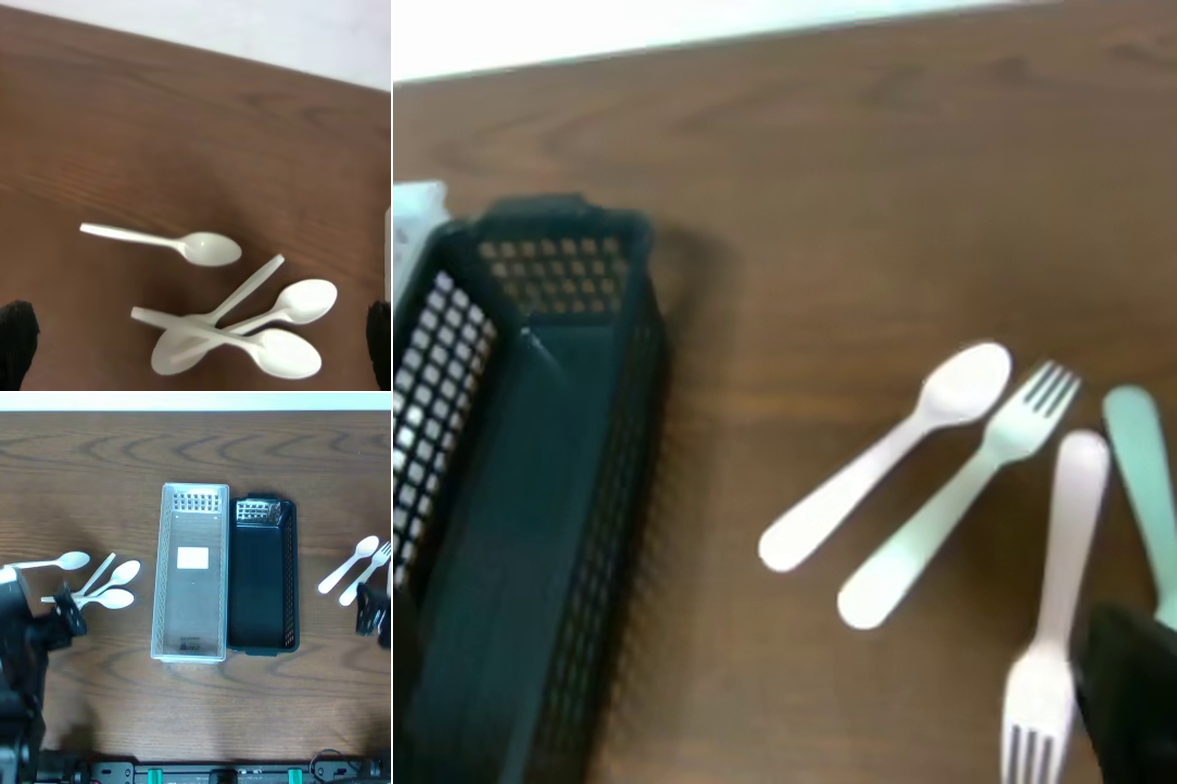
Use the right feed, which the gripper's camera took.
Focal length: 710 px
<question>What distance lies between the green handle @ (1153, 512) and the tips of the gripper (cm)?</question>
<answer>28.3 cm</answer>
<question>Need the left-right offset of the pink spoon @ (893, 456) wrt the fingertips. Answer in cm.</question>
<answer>7.2 cm right</answer>
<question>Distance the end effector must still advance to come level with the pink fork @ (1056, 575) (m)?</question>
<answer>0.176 m</answer>
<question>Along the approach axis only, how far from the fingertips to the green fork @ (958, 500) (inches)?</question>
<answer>8.3 in</answer>
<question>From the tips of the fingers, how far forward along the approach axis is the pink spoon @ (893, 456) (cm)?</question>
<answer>23.4 cm</answer>
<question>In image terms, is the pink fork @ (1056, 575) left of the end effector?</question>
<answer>No</answer>
